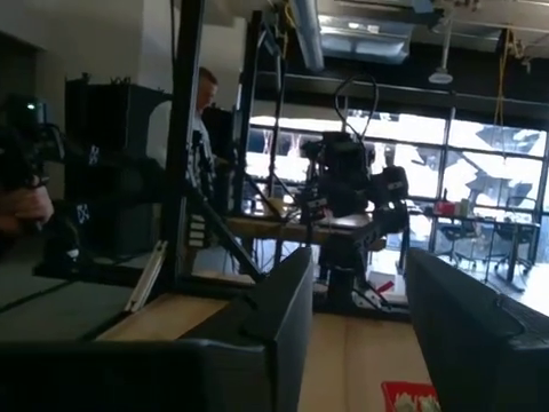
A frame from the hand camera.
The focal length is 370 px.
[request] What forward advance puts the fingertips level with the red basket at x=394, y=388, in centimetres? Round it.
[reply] 22 cm
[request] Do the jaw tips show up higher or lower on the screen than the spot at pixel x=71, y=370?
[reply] higher
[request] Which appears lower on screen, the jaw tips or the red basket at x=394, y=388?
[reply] the red basket at x=394, y=388
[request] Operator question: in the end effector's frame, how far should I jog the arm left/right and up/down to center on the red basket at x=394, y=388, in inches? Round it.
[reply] 2 in to the right, then 11 in down
